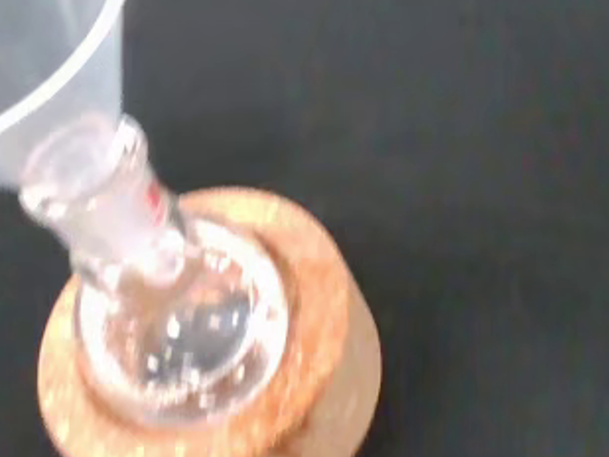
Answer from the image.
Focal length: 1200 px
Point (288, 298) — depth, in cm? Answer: About 27.9 cm
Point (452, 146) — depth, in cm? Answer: About 33.3 cm
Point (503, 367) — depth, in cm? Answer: About 29.0 cm
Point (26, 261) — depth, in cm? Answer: About 35.8 cm
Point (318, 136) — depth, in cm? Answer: About 35.0 cm
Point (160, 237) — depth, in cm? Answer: About 25.9 cm
